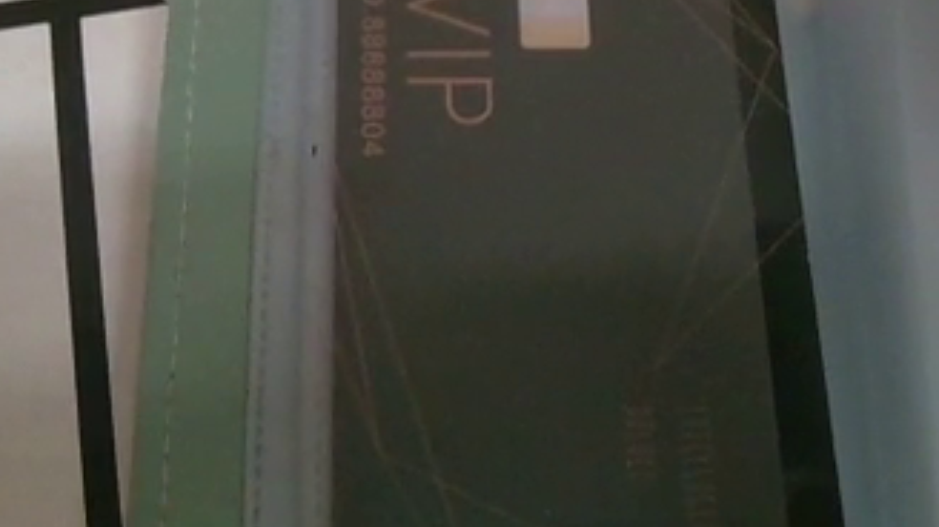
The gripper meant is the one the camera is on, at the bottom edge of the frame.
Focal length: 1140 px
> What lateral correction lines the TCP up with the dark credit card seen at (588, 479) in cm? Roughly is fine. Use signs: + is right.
+1
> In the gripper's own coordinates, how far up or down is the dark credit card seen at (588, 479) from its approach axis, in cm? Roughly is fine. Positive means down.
+2
